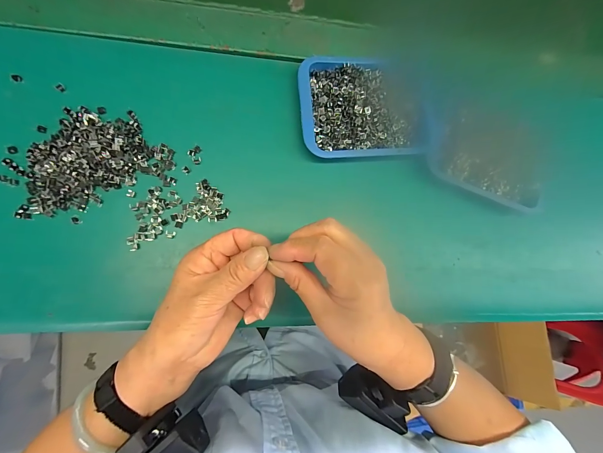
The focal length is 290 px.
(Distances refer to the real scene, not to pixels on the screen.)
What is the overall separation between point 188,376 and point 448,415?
0.769 feet

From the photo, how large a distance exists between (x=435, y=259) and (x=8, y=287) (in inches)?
17.23

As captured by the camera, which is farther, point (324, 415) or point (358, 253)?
point (324, 415)

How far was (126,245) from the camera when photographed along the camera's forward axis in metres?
0.287

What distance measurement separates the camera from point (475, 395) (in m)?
0.260

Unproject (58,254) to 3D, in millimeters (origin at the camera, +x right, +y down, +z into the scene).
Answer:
(-236, 27, 279)

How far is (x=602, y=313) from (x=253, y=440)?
43.8 cm

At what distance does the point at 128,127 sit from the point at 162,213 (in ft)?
0.312

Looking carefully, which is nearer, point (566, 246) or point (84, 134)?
point (84, 134)

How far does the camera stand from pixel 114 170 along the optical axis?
28.8cm

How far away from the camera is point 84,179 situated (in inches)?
11.06

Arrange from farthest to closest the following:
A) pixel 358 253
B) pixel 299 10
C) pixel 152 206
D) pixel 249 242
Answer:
pixel 299 10
pixel 152 206
pixel 249 242
pixel 358 253

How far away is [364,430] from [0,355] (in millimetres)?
957

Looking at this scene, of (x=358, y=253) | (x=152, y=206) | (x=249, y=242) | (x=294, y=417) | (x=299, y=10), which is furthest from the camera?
(x=299, y=10)

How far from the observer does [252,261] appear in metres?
0.212

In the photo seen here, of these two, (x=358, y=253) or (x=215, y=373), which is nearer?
(x=358, y=253)

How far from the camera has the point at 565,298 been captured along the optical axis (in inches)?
14.06

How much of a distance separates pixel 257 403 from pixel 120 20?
0.426m

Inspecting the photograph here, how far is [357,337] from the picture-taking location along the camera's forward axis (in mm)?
202

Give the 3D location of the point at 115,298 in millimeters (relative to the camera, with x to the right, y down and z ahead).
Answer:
(-181, 70, 280)

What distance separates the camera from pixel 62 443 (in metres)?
0.219

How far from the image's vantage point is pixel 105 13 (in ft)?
1.017

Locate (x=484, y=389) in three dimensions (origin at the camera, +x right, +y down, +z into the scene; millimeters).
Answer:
(166, 148, 261)
